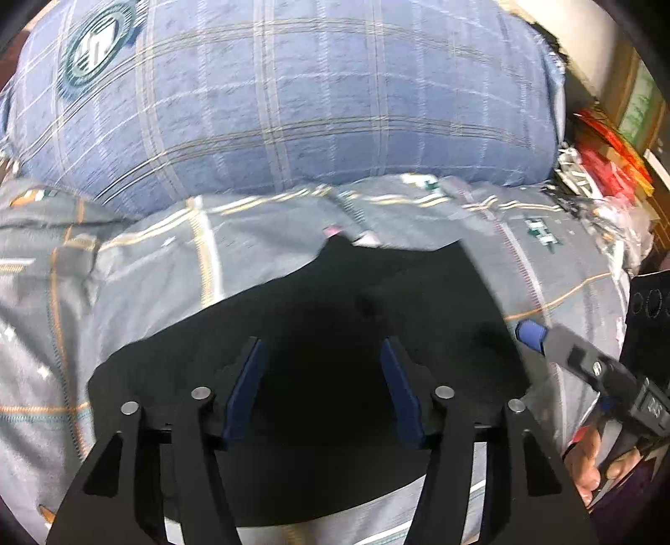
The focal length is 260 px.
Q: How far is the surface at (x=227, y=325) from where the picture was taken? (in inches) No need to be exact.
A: 8 in
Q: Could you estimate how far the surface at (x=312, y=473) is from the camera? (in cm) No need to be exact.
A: 14 cm
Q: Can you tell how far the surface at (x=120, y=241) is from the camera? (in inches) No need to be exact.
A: 11 in
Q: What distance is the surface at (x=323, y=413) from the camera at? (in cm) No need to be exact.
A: 17 cm
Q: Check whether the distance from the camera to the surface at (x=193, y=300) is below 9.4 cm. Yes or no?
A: no
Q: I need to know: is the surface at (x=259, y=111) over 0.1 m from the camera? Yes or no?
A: yes
